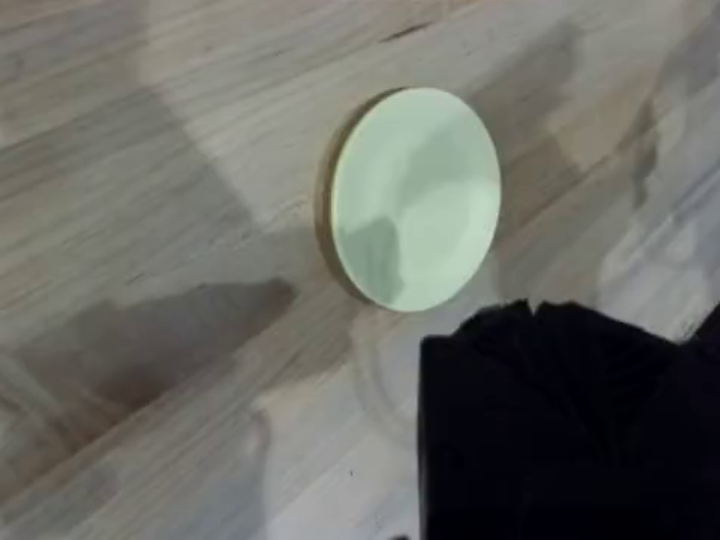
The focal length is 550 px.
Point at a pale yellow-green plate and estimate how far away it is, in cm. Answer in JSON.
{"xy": [416, 183], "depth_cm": 28.8}
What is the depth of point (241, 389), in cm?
24.8
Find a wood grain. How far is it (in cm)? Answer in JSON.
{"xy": [171, 395], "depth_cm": 22.8}
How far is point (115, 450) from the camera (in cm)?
21.7
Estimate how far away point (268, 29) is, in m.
0.226
